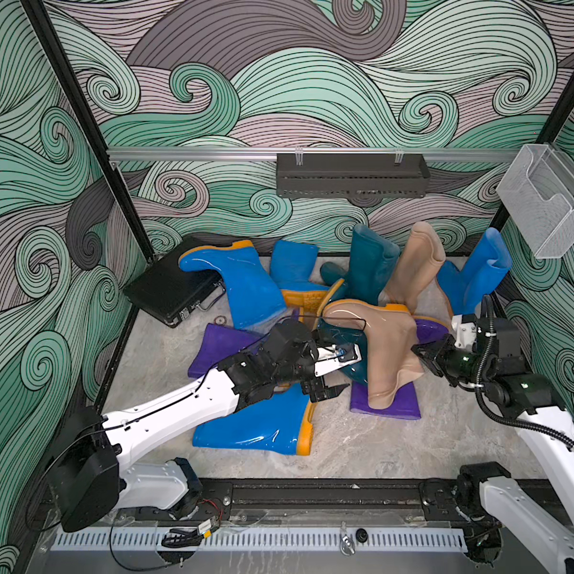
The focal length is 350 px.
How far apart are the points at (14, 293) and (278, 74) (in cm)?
75.1
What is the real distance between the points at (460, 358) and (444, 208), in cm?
64.7
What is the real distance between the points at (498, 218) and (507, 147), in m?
0.243
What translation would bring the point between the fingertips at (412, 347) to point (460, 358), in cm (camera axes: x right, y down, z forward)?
5.0, -0.3, -12.4
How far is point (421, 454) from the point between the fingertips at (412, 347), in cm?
26.5
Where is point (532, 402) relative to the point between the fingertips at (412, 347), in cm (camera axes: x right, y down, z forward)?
8.9, 3.1, -26.5
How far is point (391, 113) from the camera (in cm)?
90.2
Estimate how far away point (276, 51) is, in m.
0.806
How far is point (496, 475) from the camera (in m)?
0.644
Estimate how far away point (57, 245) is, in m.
0.808
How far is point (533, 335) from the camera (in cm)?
100.7
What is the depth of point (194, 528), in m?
0.724
